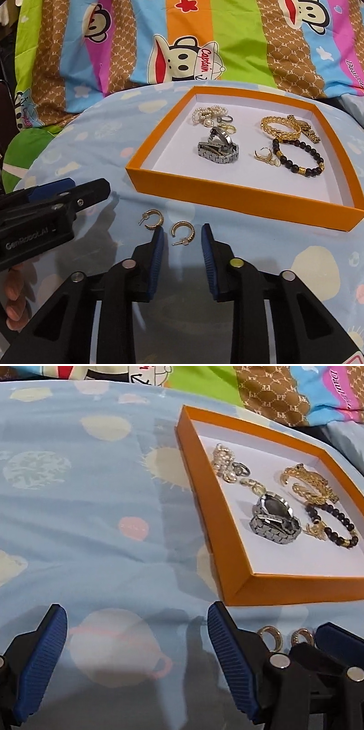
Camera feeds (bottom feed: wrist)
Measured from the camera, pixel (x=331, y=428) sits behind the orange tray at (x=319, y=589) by 318 mm.
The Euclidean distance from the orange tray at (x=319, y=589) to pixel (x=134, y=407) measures 263 mm.
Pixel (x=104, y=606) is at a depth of 133 mm.
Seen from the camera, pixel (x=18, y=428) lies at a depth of 201 mm.
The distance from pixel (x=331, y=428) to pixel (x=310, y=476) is 282 mm.
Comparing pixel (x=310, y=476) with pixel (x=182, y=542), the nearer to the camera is pixel (x=182, y=542).
